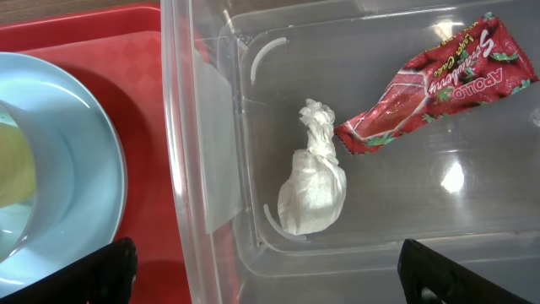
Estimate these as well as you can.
### How much does the wrist need to advance for the fingertips to be even with the red foil wrapper? No need to be exact. Write numbers in words.
One hundred fourteen millimetres.

### In the direction the gripper is pointing, how far off is the crumpled white tissue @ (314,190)? No need to be exact. Write numbers in words.
Sixty-six millimetres.

### Checking alignment with the red foil wrapper: does the arm go left or right?
Right.

### vertical distance from gripper axis to the red foil wrapper (gripper frame)? No need to be exact. Write numbers in words.
Up: thirty-eight millimetres.

### The crumpled white tissue left of the gripper?
No.

